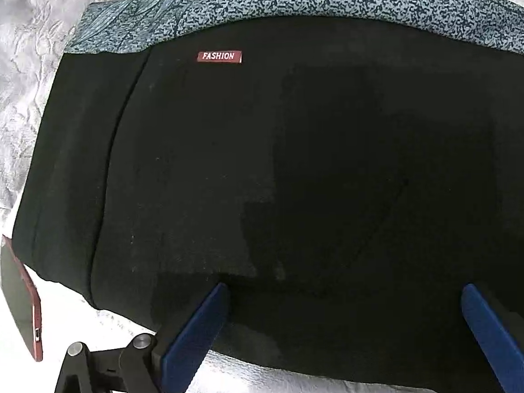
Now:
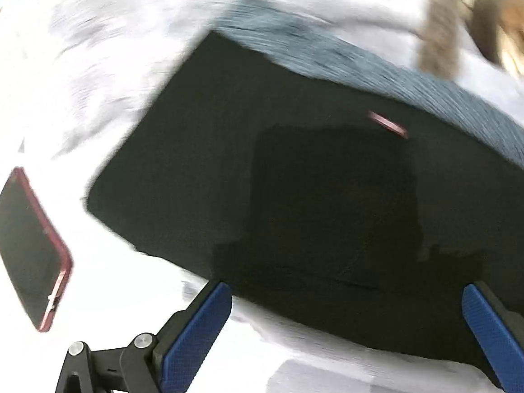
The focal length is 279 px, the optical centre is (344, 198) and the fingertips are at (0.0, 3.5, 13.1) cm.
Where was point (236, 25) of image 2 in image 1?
[86, 37]
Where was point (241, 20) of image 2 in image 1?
[89, 30]
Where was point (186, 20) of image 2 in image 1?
[54, 56]
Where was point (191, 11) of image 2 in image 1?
[56, 47]
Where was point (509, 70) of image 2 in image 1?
out of view
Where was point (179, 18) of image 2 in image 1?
[49, 58]
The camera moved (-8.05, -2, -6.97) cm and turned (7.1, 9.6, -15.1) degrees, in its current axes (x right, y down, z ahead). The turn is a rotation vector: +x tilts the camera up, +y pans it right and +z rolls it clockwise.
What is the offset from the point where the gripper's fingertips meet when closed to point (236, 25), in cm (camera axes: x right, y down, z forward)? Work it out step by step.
Match in image 1: (86, 37)
Lens distortion: too large to triangulate
Depth ≈ 15.5 cm
Right of the camera ≈ -7.5 cm
Down from the camera ≈ -12.0 cm
From the fingertips = (right, down, depth) - fingertips = (-7.5, -12.0, 15.5) - (0.0, 3.5, 13.1) = (-7.5, -15.5, 2.4) cm
Between the fingers? no
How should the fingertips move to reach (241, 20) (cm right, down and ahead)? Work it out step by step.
Match in image 1: (89, 30)
Lens distortion: too large to triangulate
Depth ≈ 15.6 cm
Right of the camera ≈ -7.2 cm
Down from the camera ≈ -12.6 cm
From the fingertips = (right, down, depth) - fingertips = (-7.2, -12.6, 15.6) - (0.0, 3.5, 13.1) = (-7.2, -16.1, 2.5) cm
Between the fingers? no
